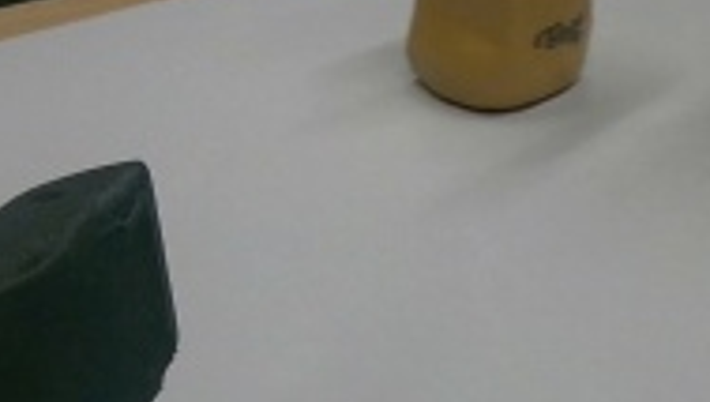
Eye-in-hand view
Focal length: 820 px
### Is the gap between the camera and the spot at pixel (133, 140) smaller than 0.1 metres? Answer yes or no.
no

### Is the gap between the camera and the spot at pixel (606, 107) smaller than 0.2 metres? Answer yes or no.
no

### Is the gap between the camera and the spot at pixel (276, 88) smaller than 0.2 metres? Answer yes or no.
no

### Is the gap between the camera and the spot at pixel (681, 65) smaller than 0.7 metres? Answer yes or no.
yes

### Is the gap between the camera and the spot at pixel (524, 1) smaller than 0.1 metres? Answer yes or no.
no

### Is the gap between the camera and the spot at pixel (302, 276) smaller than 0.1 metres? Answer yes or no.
no

